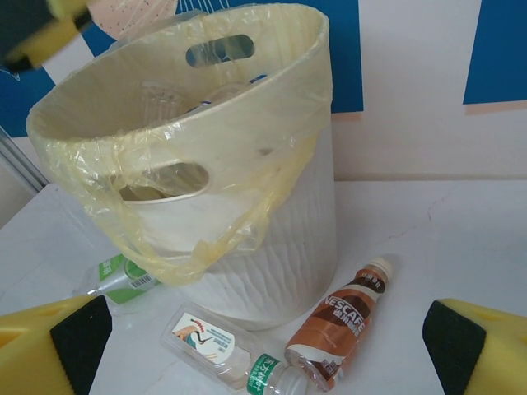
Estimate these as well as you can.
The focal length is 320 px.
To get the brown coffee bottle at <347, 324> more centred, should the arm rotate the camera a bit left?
No.
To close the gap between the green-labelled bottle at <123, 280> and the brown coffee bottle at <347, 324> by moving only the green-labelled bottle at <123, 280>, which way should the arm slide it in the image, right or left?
Right.
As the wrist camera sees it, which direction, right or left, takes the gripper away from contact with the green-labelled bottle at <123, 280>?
Right.
